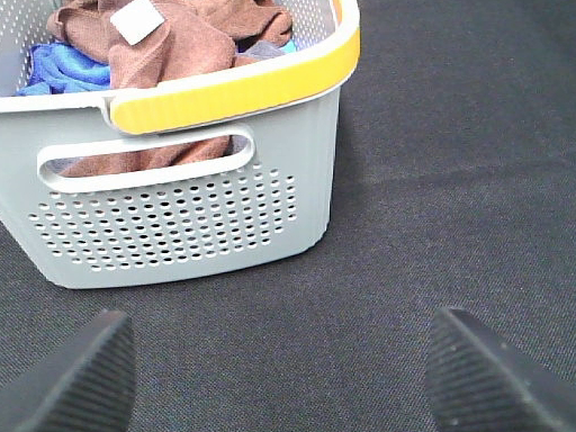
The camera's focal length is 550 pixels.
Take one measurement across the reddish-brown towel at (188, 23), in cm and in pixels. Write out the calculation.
Real size ~ 22.0 cm
Edges: (47, 23), (290, 23)
Size in the image = 290 - 47 = 243 px
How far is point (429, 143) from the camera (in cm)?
51.3
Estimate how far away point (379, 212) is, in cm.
46.4
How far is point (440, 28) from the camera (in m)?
0.63
